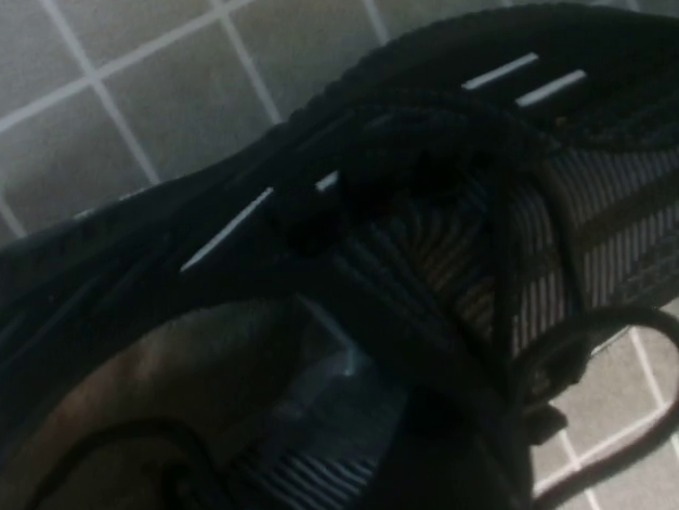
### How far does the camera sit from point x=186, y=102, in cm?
Measured from the camera, point x=186, y=102 is 18.4cm away.

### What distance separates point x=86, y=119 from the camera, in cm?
From where the picture was taken, point x=86, y=119 is about 17.9cm away.

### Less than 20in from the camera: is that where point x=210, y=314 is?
Yes.

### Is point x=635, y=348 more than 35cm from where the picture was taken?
No.

